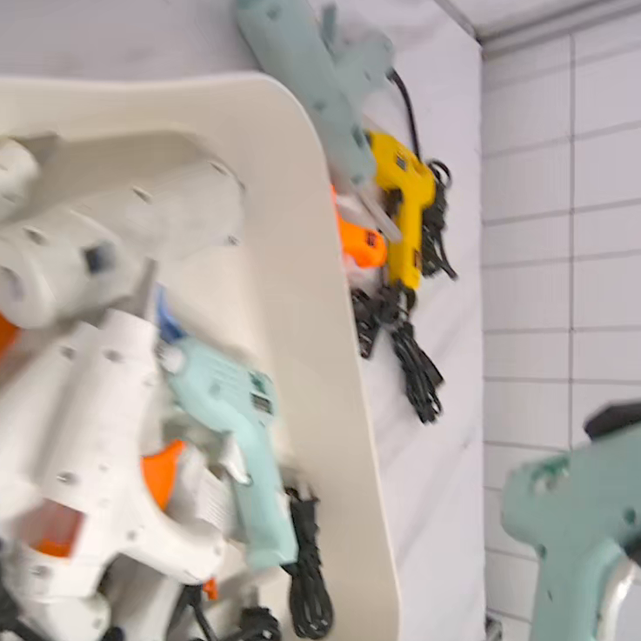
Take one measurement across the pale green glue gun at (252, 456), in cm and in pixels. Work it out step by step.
Real size: about 12.7 cm
Opposite edges: (202, 343), (296, 557)
Apparent size = sqrt((296 - 202)^2 + (557 - 343)^2) = 234 px
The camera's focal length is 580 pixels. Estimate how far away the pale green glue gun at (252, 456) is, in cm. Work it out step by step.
Depth = focal length * real size / apparent size = 580 * 12.7 / 234 = 31.5 cm
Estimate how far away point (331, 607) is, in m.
0.376
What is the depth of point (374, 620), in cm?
40.1
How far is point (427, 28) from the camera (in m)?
0.614
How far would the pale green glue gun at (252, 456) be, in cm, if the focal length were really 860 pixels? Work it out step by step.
Depth = focal length * real size / apparent size = 860 * 12.7 / 234 = 46.7 cm
